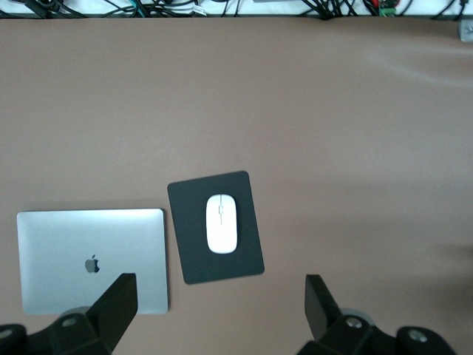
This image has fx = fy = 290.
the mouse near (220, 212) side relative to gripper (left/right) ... left
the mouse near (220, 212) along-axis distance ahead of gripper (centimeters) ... 38
